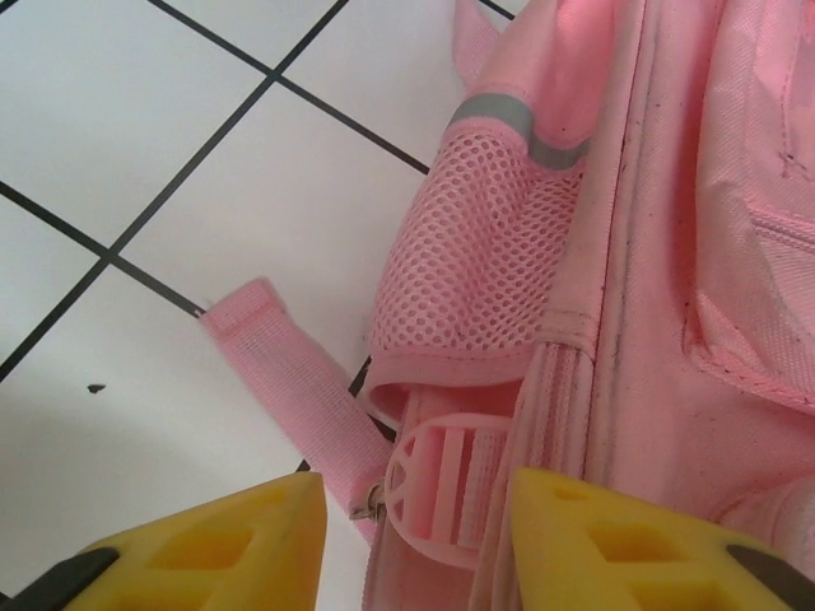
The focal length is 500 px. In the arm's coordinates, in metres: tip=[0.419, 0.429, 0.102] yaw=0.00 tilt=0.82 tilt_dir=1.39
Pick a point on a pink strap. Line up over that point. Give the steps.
Pink strap: pixel (284, 368)
Where the gripper would land: (394, 495)
Offset right in the picture ≈ -0.032 m
Offset up in the picture ≈ 0.042 m
Picture right, in the arm's axes = (cos(yaw), sin(yaw)) = (cos(0.00), sin(0.00)) = (1.000, 0.000)
Picture up, in the arm's axes = (-sin(yaw), cos(yaw)) = (0.000, 1.000)
Move = offset right * picture right + offset up * picture up = -0.032 * (1.000, 0.000) + 0.042 * (0.000, 1.000) = (-0.032, 0.042) m
Target = tip + move = (0.419, 0.429) + (-0.032, 0.042) = (0.387, 0.471) m
Length of the move = sqrt((-0.032)^2 + 0.042^2) = 0.053 m
Lined up before moving (within 0.02 m)? 0.053 >= 0.02, so no
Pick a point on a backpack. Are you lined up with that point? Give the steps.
Backpack: pixel (595, 304)
Where the gripper would land: (394, 495)
Offset right in the picture ≈ 0.041 m
Offset up in the picture ≈ 0.039 m
Picture right, in the arm's axes = (cos(yaw), sin(yaw)) = (cos(0.00), sin(0.00)) = (1.000, 0.000)
Picture up, in the arm's axes = (-sin(yaw), cos(yaw)) = (0.000, 1.000)
Move = offset right * picture right + offset up * picture up = 0.041 * (1.000, 0.000) + 0.039 * (0.000, 1.000) = (0.041, 0.039) m
Target = tip + move = (0.419, 0.429) + (0.041, 0.039) = (0.460, 0.468) m
Length of the move = sqrt(0.041^2 + 0.039^2) = 0.057 m
Lined up (within 0.02 m)? 0.057 >= 0.02, so no
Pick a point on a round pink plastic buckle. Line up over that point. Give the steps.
Round pink plastic buckle: pixel (442, 467)
Where the gripper would land: (394, 495)
Offset right in the picture ≈ 0.011 m
Offset up in the picture ≈ 0.006 m
Picture right, in the arm's axes = (cos(yaw), sin(yaw)) = (cos(0.00), sin(0.00)) = (1.000, 0.000)
Picture up, in the arm's axes = (-sin(yaw), cos(yaw)) = (0.000, 1.000)
Move = offset right * picture right + offset up * picture up = 0.011 * (1.000, 0.000) + 0.006 * (0.000, 1.000) = (0.011, 0.006) m
Target = tip + move = (0.419, 0.429) + (0.011, 0.006) = (0.430, 0.435) m
Length of the move = sqrt(0.011^2 + 0.006^2) = 0.013 m
Lined up before moving (within 0.02 m)? 0.013 < 0.02, so yes
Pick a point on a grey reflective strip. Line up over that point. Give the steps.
Grey reflective strip: pixel (502, 107)
Where the gripper would land: (394, 495)
Offset right in the picture ≈ 0.030 m
Offset up in the picture ≈ 0.106 m
Picture right, in the arm's axes = (cos(yaw), sin(yaw)) = (cos(0.00), sin(0.00)) = (1.000, 0.000)
Picture up, in the arm's axes = (-sin(yaw), cos(yaw)) = (0.000, 1.000)
Move = offset right * picture right + offset up * picture up = 0.030 * (1.000, 0.000) + 0.106 * (0.000, 1.000) = (0.030, 0.106) m
Target = tip + move = (0.419, 0.429) + (0.030, 0.106) = (0.449, 0.535) m
Length of the move = sqrt(0.030^2 + 0.106^2) = 0.110 m
Lined up before moving (within 0.02 m)? 0.110 >= 0.02, so no
